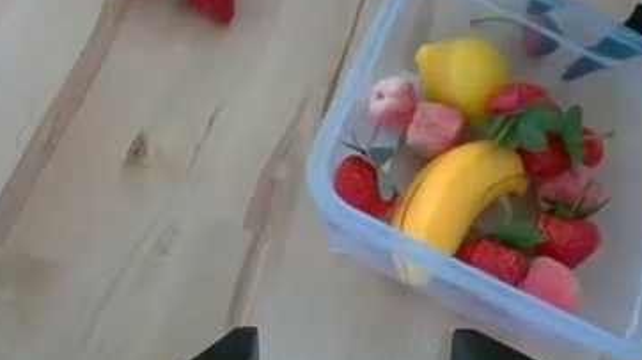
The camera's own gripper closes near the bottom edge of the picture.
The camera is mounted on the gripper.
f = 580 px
[request] Up or down, in the image from the gripper's camera, to point the fingers at the lemon?
[reply] up
[request] Left/right offset of the lemon with respect to the end effector?
[reply] 7.3 cm right
[request] Advance the TCP 12 cm along its approach direction: would it remain short of the yellow banana?
[reply] yes
[request] Does aligning the hand with the yellow banana involve moving right?
[reply] yes
[request] If the hand keeps moving straight where it points, how far until the fingertips are level with the lemon?
[reply] roughly 21.5 cm
